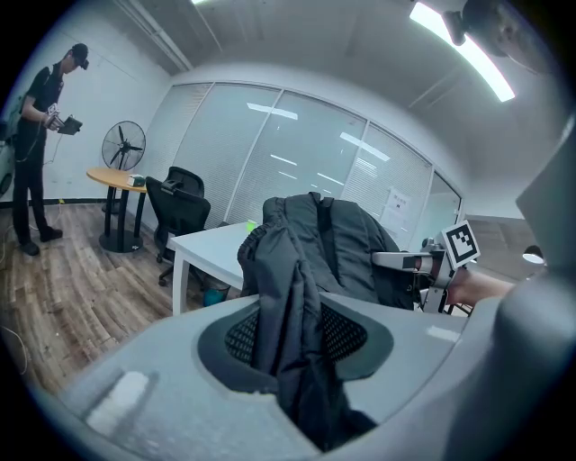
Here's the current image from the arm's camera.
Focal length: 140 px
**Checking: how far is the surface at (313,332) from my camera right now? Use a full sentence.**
From the viewpoint of this photo, the surface at (313,332) is 0.079 metres away.

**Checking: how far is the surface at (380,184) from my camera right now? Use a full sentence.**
From the viewpoint of this photo, the surface at (380,184) is 1.325 metres away.

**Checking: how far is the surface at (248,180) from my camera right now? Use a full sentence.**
From the viewpoint of this photo, the surface at (248,180) is 1.394 metres away.

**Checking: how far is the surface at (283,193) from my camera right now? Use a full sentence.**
From the viewpoint of this photo, the surface at (283,193) is 1.399 metres away.

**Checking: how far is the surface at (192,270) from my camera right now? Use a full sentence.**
From the viewpoint of this photo, the surface at (192,270) is 1.137 metres away.

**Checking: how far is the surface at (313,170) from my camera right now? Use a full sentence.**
From the viewpoint of this photo, the surface at (313,170) is 1.355 metres away.

